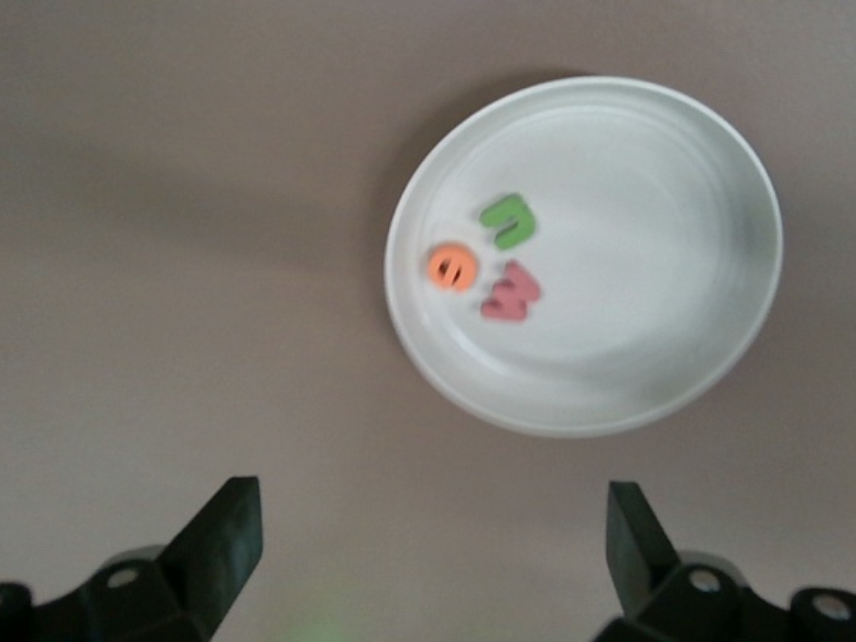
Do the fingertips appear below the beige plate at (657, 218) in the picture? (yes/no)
yes
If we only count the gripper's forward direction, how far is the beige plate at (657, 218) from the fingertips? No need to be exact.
6 inches
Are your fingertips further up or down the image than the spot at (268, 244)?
down
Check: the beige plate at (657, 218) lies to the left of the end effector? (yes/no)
no
